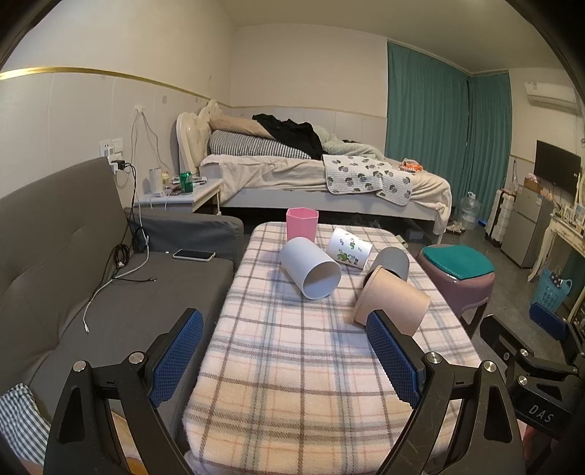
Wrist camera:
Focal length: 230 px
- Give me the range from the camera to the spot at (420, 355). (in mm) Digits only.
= 68
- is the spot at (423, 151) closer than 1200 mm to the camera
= no
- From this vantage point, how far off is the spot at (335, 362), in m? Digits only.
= 0.246
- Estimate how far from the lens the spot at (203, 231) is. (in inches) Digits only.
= 32.5
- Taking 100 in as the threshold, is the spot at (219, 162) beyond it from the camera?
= no
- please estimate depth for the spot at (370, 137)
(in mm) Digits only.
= 2581
